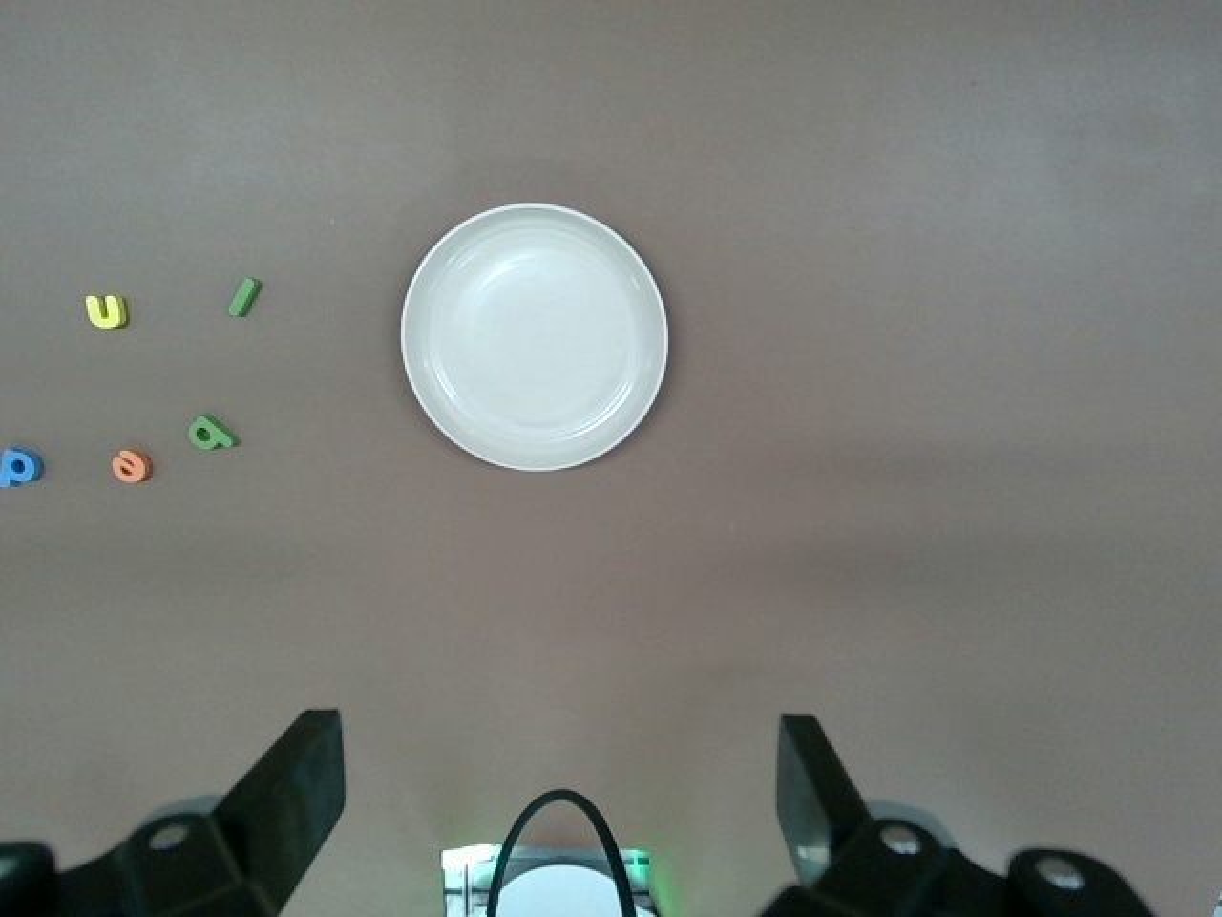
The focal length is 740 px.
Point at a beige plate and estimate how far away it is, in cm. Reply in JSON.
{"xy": [537, 337], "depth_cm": 57.2}
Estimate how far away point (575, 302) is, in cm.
56.6
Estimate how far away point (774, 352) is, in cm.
58.1
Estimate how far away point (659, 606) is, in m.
0.64
